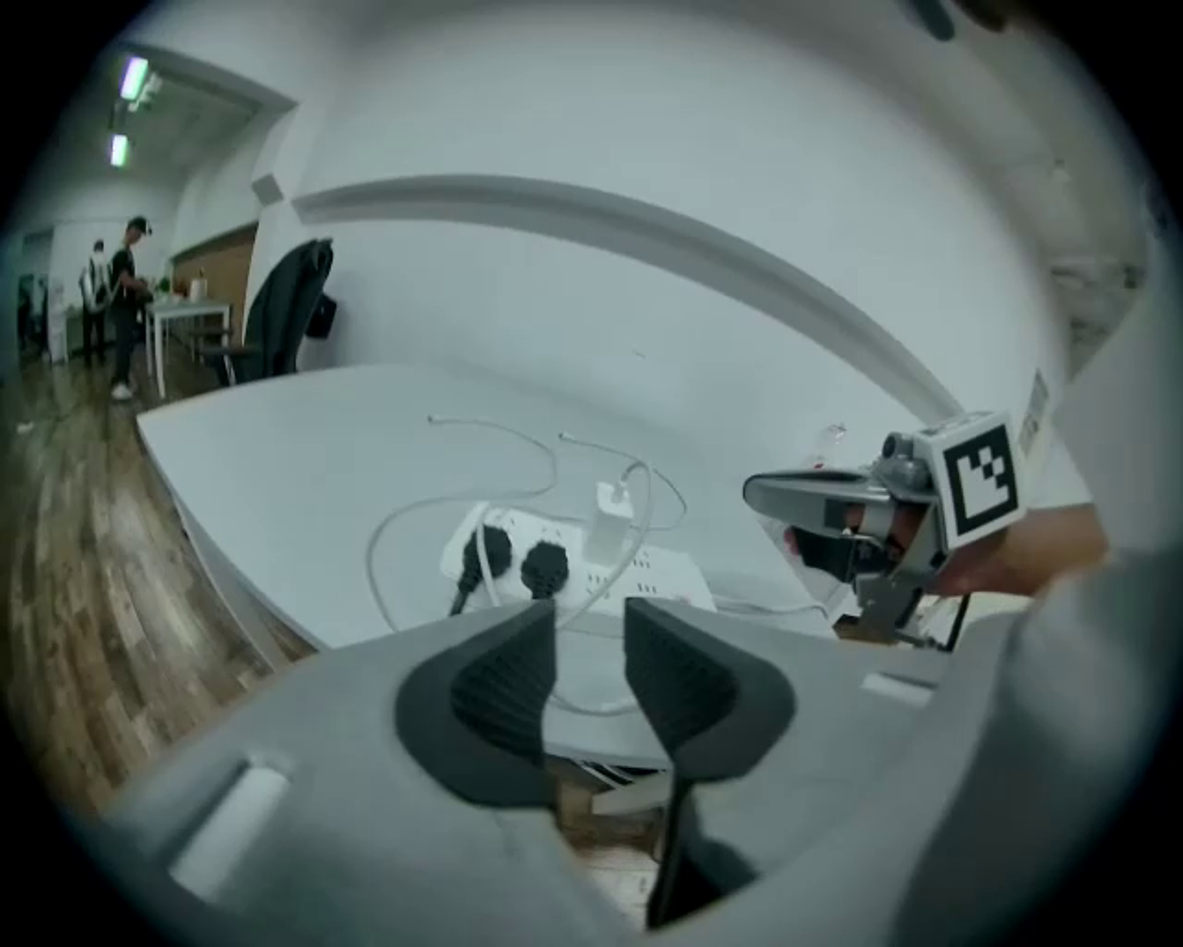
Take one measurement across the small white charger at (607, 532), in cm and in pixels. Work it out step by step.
Physical span ≈ 7.3 cm
Endpoints: (599, 565), (620, 482)
Span in pixels = √((620 − 599)² + (565 − 482)²) = 86 px
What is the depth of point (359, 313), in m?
1.20
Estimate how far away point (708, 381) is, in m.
1.07
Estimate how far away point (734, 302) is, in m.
0.94
